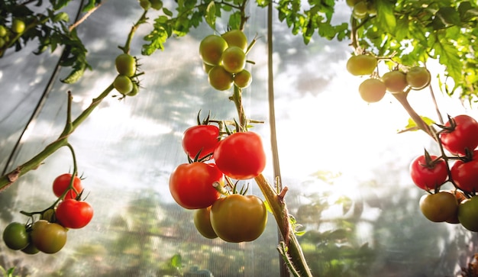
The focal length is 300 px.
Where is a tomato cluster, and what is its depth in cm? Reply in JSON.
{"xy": [218, 183], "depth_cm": 34.0}
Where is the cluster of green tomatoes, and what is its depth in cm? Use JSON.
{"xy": [226, 59], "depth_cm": 46.1}
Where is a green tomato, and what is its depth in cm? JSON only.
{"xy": [238, 217], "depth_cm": 32.7}
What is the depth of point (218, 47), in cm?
48.8
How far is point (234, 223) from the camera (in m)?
0.324
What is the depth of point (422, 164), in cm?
59.3
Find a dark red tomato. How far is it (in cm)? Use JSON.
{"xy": [195, 185], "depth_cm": 33.8}
